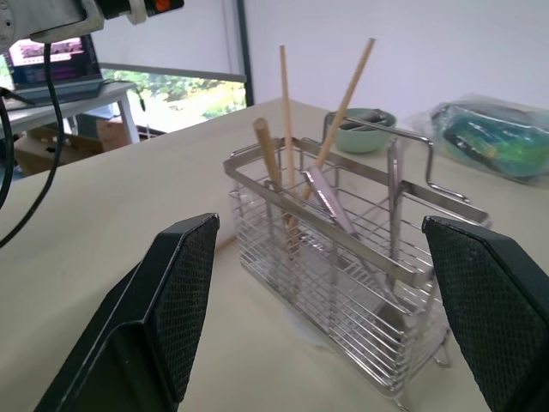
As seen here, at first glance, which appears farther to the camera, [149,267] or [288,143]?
[288,143]

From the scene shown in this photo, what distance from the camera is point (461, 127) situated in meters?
0.539

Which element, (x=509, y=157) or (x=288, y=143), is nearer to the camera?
(x=288, y=143)

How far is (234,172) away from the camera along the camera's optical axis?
0.980 ft

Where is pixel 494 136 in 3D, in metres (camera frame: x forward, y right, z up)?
(0.505, 0.337, 0.105)

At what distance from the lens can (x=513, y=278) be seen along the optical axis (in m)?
0.064

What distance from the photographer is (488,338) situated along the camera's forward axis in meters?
0.069

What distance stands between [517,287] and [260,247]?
29.8cm

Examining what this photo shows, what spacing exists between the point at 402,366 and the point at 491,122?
443 millimetres

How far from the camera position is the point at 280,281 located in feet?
1.124

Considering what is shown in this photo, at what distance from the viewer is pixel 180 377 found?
0.068 m

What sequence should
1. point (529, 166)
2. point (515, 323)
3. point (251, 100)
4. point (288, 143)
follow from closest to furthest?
point (515, 323)
point (288, 143)
point (529, 166)
point (251, 100)

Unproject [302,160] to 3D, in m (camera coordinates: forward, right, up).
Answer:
(0.329, 0.031, 0.045)

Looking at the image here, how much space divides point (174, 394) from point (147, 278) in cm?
2.4

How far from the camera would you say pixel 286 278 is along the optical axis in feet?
1.095

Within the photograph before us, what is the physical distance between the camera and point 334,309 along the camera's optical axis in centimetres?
28.9

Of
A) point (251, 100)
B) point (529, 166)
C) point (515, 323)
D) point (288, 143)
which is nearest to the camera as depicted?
point (515, 323)

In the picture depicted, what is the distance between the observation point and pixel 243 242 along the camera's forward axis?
14.78 inches

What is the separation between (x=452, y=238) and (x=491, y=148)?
515 millimetres

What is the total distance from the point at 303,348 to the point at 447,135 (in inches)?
17.22

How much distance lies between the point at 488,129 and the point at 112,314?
60.0 cm

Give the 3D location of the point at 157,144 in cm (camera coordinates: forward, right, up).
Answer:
(73.4, -24.7, 13.4)

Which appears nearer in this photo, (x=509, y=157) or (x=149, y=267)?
(x=149, y=267)
